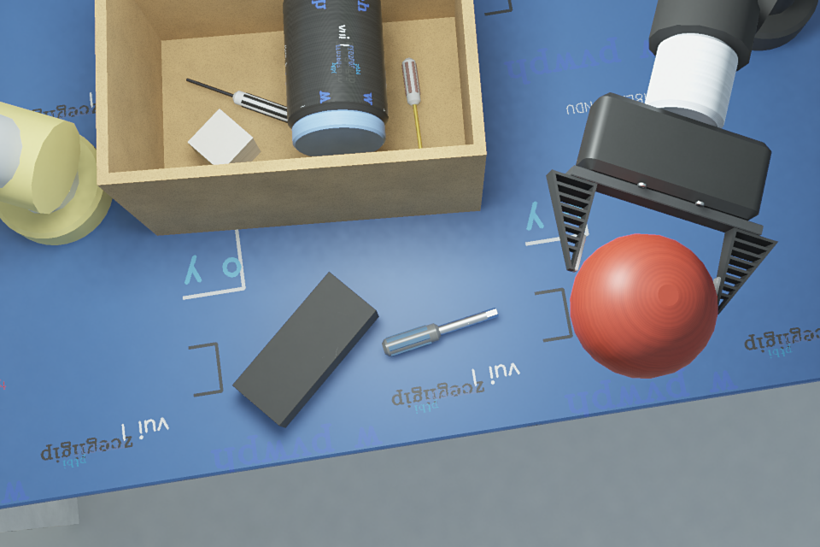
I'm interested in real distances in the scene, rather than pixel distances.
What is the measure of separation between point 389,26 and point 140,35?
231 mm

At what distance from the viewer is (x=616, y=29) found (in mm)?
1002

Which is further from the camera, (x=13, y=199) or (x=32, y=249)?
(x=32, y=249)

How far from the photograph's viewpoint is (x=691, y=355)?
0.549 m

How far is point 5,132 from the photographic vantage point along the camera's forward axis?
2.676 feet

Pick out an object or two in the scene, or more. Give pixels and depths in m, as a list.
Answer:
- screwdriver [252, 102]: 0.985 m

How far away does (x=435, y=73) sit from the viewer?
997 millimetres

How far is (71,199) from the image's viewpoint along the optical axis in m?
0.953

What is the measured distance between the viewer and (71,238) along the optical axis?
0.966m

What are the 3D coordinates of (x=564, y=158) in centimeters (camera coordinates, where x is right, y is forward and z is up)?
(14.3, 98.0, 10.6)

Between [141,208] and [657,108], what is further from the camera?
[141,208]

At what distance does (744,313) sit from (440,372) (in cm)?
27.7

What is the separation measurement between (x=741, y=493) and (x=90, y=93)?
1.268m

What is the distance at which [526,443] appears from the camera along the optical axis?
1.799 m

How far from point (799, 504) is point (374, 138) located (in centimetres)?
122.7

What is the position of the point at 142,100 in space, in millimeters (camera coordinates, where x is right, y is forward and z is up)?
(-235, 929, 152)

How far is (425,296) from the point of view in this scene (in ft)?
3.148

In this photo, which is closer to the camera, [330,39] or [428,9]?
[330,39]
